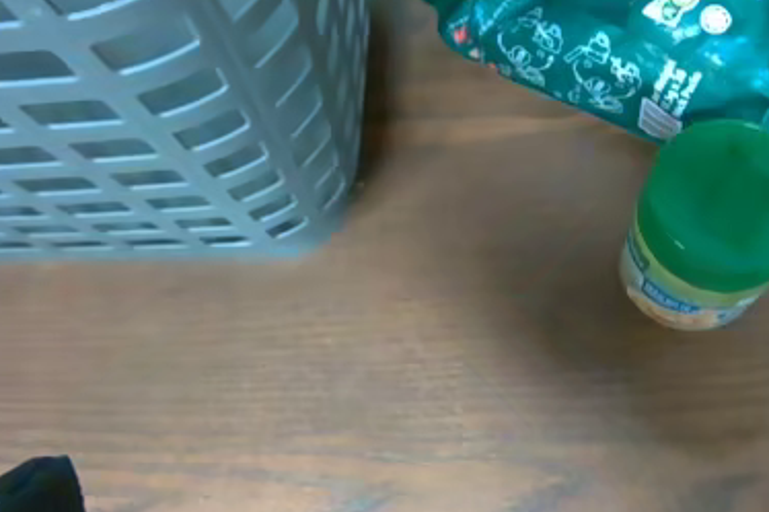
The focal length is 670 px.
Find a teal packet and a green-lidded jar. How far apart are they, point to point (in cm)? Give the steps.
Teal packet: pixel (638, 7), depth ≈ 30.0 cm
Green-lidded jar: pixel (730, 210), depth ≈ 25.2 cm
Gap across the image ≈ 9.9 cm
Depth gap = 30.0 − 25.2 = 4.8 cm
Total distance = √(gap across the image² + depth gap²) = √(9.9² + 4.8²) = 11.0 cm
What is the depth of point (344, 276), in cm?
34.4
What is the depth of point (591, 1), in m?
0.316
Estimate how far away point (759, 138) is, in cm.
26.0
